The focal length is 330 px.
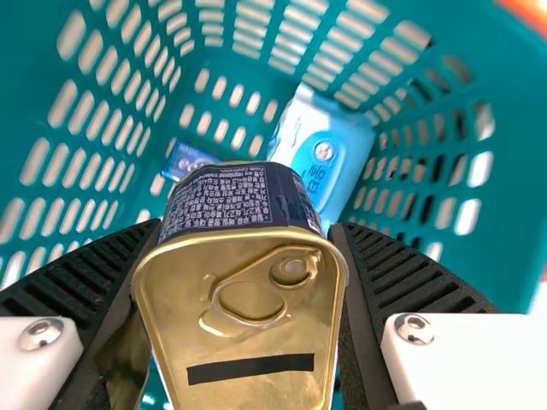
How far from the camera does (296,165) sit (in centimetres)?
28.4

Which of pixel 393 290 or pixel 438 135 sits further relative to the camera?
pixel 438 135

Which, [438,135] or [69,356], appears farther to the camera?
[438,135]

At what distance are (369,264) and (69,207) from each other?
20.7cm

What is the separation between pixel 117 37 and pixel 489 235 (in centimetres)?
23.6

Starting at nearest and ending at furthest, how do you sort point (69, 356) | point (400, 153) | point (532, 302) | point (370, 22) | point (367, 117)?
1. point (69, 356)
2. point (532, 302)
3. point (370, 22)
4. point (400, 153)
5. point (367, 117)

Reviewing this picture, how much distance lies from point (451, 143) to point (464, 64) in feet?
0.162

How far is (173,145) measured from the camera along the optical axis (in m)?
0.302

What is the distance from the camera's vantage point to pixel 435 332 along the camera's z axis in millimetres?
66

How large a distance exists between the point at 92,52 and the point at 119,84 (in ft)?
0.123

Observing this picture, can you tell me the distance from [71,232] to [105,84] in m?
0.109

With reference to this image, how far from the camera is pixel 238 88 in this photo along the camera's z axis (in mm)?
325

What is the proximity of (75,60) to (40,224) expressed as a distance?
0.100m

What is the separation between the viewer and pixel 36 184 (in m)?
0.180

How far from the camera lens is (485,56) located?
7.39 inches

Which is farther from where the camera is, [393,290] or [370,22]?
[370,22]

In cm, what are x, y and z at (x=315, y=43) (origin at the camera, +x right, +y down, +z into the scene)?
(3.2, -11.9, 25.3)

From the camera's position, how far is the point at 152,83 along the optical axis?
0.846 feet

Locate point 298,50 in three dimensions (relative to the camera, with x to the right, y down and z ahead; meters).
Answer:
(0.020, -0.121, 0.270)

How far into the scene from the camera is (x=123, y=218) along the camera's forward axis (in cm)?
30.8

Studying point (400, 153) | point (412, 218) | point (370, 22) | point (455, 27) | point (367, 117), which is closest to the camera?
point (455, 27)

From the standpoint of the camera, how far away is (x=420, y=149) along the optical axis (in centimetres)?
25.1

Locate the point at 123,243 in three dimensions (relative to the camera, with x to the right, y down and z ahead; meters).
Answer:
(-0.048, 0.014, 0.106)
